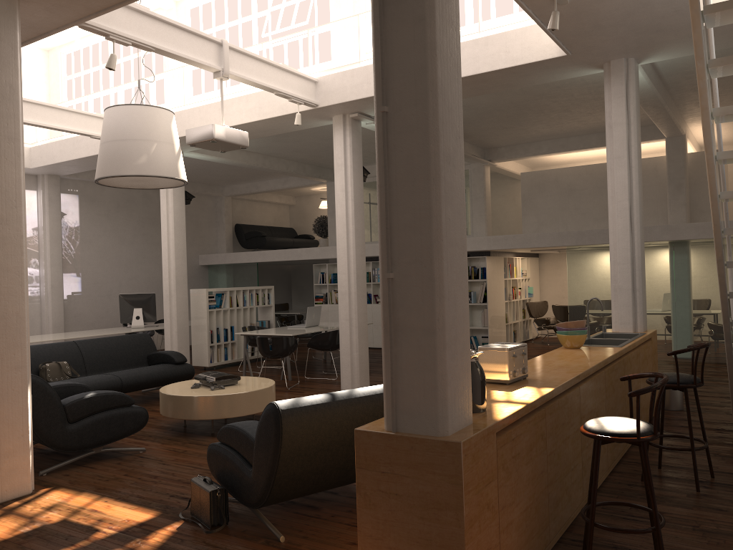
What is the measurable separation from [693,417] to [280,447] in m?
6.50

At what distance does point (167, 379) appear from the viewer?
11050 mm

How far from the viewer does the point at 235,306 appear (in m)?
15.4

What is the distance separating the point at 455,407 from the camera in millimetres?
3580

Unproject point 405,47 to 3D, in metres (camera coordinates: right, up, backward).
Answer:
(0.22, 1.28, -3.56)

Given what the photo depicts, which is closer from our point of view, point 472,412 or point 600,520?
point 472,412

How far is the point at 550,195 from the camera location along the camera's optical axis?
16406 millimetres

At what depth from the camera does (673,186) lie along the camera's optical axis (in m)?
14.3

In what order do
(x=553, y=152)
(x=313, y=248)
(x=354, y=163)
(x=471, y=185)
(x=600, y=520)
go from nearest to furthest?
(x=600, y=520)
(x=354, y=163)
(x=553, y=152)
(x=471, y=185)
(x=313, y=248)

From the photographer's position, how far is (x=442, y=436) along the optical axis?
3490 mm

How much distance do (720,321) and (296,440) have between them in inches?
464

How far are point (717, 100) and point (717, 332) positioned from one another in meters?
8.53

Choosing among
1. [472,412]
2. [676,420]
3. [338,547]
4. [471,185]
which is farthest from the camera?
[471,185]

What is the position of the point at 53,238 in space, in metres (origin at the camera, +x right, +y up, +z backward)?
(-8.21, 0.95, -16.64)

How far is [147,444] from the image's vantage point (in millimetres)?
8155

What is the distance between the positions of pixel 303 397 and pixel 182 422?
5.05 meters

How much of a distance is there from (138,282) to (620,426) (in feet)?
56.9

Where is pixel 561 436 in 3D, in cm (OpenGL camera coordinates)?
(152, -125, -493)

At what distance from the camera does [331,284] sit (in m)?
19.1

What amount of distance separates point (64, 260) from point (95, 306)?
1.58 m

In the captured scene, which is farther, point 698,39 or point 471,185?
point 471,185

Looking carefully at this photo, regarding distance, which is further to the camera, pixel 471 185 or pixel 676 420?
pixel 471 185

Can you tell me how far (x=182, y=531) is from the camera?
526 cm
